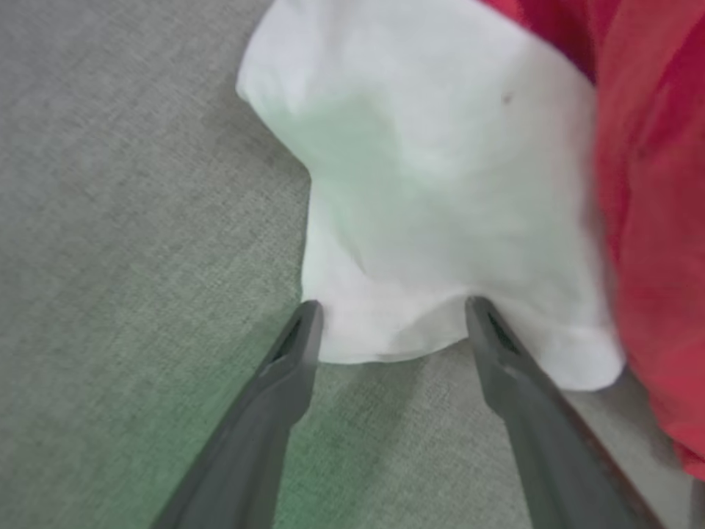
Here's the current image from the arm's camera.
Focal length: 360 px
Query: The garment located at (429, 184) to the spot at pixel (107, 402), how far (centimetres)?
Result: 10.8 centimetres
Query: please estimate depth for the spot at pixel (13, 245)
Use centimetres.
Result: 11.1 centimetres
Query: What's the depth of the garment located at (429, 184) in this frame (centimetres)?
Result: 9.6 centimetres
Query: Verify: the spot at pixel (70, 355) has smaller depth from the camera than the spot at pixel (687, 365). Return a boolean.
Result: False
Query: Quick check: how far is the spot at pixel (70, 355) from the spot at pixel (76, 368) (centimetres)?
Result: 0.4 centimetres
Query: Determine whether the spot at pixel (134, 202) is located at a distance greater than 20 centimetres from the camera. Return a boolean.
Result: False
